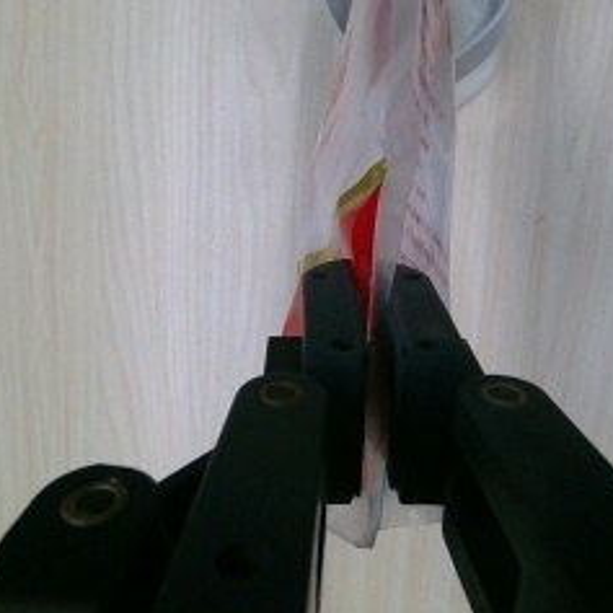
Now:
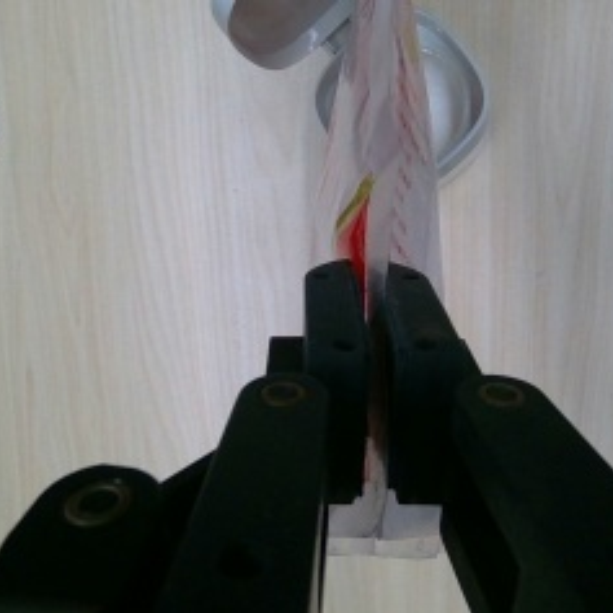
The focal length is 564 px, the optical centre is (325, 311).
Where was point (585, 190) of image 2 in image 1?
[595, 132]
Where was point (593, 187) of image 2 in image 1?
[604, 129]
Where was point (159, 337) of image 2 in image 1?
[124, 263]
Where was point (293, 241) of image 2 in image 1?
[280, 167]
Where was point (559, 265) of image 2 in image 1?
[561, 210]
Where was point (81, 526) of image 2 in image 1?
on the gripper
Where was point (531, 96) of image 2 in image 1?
[547, 28]
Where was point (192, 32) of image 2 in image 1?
out of view
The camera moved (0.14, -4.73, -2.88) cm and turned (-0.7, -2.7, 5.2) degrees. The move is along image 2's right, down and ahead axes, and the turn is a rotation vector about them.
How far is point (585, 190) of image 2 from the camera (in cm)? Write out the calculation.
Match in image 1: (595, 132)
Lens distortion: small
Without the rotation = (595, 132) rotated by (0.7, 2.7, -5.2) degrees = (611, 94)
Shift in y = 94 - 190 = -96 px
Pixels from centre = 94 - 311 = -217 px
Depth = (focal length * move down - pixels from centre * move ahead) / shift = (564 * (-4.73) - (-217) * (-2.88)) / (-96) = (-2667.72 - 624.96) / (-96) = -3292.68 / (-96) = 34.3 cm
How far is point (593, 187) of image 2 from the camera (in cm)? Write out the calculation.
Match in image 1: (604, 129)
Lens distortion: small
Without the rotation = (604, 129) rotated by (0.7, 2.7, -5.2) degrees = (620, 90)
Shift in y = 90 - 187 = -97 px
Pixels from centre = 90 - 311 = -221 px
Depth = (focal length * move down - pixels from centre * move ahead) / shift = (564 * (-4.73) - (-221) * (-2.88)) / (-97) = (-2667.72 - 636.48) / (-97) = -3304.2 / (-97) = 34.1 cm
